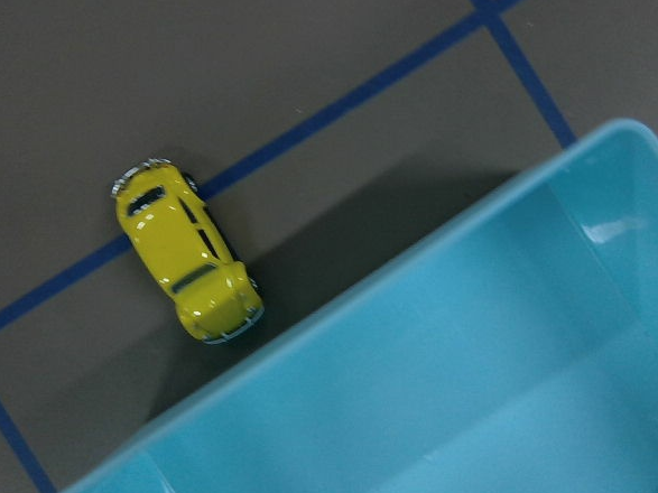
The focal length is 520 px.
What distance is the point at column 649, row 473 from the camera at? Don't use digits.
Thirty-two centimetres
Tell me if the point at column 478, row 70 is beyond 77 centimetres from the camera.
No
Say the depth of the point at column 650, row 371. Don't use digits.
Thirty-two centimetres
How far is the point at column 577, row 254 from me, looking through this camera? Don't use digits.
Thirty-one centimetres
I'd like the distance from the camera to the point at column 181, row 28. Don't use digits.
Thirty-two centimetres
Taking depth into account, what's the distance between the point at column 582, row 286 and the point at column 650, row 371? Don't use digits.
Seven centimetres
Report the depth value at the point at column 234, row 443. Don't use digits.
Thirty-two centimetres
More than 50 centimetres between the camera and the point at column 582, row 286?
No
